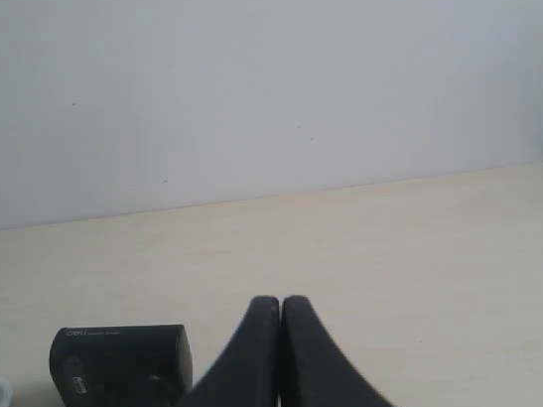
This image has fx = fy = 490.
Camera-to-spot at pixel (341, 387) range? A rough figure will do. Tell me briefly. I'd estimate 78 mm.
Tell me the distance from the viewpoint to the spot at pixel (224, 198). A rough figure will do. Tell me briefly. Roughly 699 mm.
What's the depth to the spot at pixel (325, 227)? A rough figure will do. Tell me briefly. Estimated at 609 mm.
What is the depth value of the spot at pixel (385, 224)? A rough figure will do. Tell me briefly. It's 601 mm away.
